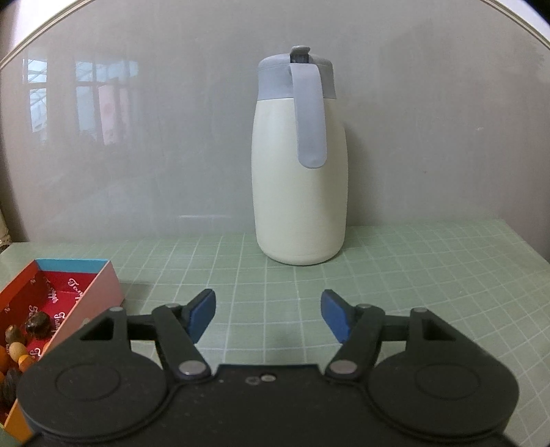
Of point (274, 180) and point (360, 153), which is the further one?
point (360, 153)

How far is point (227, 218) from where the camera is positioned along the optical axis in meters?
0.452

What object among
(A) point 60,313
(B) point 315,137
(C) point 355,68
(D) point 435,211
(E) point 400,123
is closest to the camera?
(B) point 315,137

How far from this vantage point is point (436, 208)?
42.3cm

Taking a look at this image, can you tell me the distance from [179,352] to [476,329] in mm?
288

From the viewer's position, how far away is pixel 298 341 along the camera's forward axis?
22.6 cm

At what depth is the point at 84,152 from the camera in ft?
1.320

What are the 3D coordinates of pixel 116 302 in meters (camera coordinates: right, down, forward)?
(-0.185, 0.082, 0.264)

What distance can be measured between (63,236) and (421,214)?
0.809m

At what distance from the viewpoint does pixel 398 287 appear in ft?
0.908

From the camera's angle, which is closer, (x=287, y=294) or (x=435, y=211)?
(x=287, y=294)

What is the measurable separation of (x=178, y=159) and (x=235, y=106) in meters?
0.133

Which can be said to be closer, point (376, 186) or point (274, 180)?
point (274, 180)

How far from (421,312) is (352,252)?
280mm

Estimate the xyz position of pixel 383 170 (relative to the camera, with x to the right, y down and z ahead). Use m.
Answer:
(0.199, -0.110, 0.400)

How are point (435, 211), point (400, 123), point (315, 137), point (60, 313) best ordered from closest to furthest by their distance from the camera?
1. point (315, 137)
2. point (60, 313)
3. point (400, 123)
4. point (435, 211)

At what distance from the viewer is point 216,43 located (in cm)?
32.2

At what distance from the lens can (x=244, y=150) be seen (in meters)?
0.401

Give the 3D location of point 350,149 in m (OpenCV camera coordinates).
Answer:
(0.134, -0.140, 0.389)

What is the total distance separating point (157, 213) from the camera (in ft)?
1.492

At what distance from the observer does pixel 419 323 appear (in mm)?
73

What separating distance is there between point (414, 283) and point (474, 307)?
0.291 ft

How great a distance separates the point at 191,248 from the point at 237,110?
232 mm
